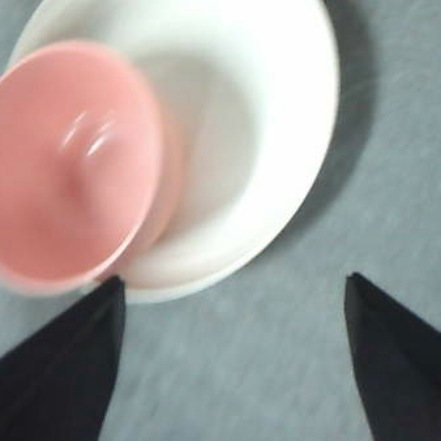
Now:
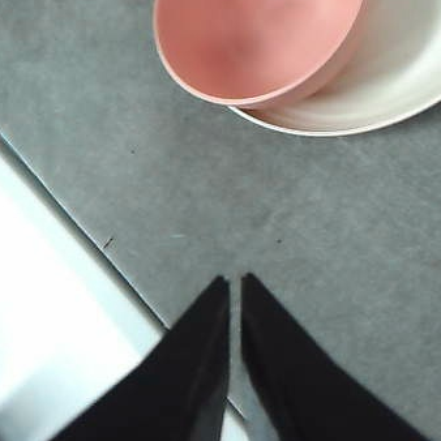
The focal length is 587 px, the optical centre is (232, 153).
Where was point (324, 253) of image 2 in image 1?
[200, 419]
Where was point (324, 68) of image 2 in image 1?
[145, 234]
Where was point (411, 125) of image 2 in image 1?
[259, 261]
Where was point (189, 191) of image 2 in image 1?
hidden
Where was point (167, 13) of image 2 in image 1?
out of view
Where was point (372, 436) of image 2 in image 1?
on the gripper
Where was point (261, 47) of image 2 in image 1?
[97, 198]
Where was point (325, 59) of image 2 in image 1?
[142, 227]
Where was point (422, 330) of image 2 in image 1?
out of view
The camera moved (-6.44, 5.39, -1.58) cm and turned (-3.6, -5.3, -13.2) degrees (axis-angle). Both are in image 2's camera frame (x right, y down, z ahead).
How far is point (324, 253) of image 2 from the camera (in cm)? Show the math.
Same point in image 1: (200, 419)
Lens distortion: small
With the camera's turn undone = (200, 419) rotated by (3.6, 5.3, 13.2) degrees = (200, 367)
Parallax in x = 200 - 324 = -124 px
Pixels from centre = 200 - 232 = -32 px
Depth = (focal length * move right - pixels from centre * move ahead) / parallax = (587 * (-6.44) - (-32) * (-1.58)) / (-124) = (-3780.28 - 50.56) / (-124) = -3830.84 / (-124) = 30.9 cm
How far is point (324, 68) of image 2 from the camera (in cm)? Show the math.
Same point in image 1: (145, 234)
Lens distortion: small
With the camera's turn undone = (145, 234) rotated by (3.6, 5.3, 13.2) degrees = (188, 181)
Parallax in x = 188 - 324 = -136 px
Pixels from centre = 188 - 232 = -44 px
Depth = (focal length * move right - pixels from centre * move ahead) / parallax = (587 * (-6.44) - (-44) * (-1.58)) / (-136) = (-3780.28 - 69.52) / (-136) = -3849.8 / (-136) = 28.3 cm
